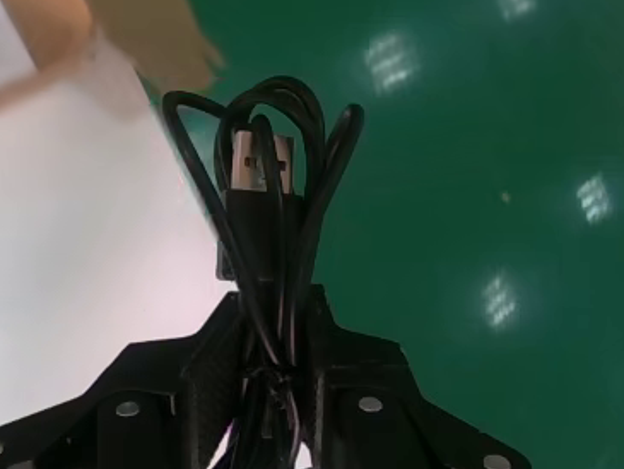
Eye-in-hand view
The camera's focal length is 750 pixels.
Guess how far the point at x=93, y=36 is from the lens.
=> Close to 40.6 centimeters.
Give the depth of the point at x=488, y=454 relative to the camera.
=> Looks like 10.3 centimeters.
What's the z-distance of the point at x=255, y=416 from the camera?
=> Around 14.0 centimeters.
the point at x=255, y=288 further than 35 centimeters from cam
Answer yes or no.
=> no
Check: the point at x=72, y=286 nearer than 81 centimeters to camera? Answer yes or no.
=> yes
